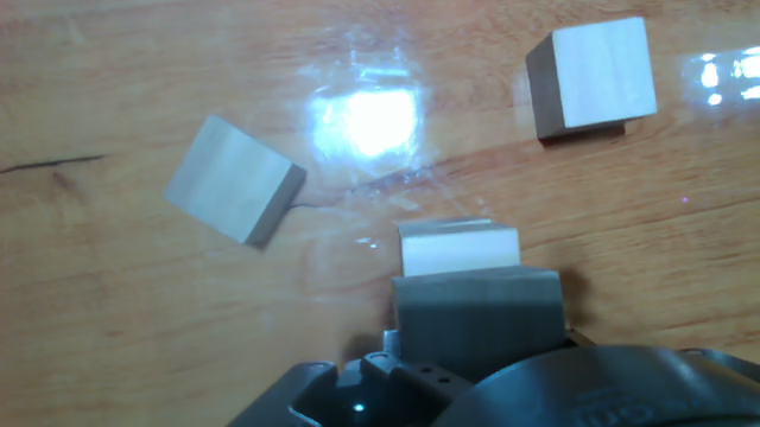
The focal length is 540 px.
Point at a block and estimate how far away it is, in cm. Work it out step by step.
Location: (589, 67)
Edge pixels: (531, 86), (649, 68)
Size in the image = √((649 − 531)² + (86 − 68)²) = 119 px
True size ≈ 7.5 cm
Distance = focal length × true size / size in the image = 540 × 7.5 / 119 = 34.0 cm
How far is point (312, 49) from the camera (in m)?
0.39
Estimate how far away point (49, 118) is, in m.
0.39
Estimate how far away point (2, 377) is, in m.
0.39
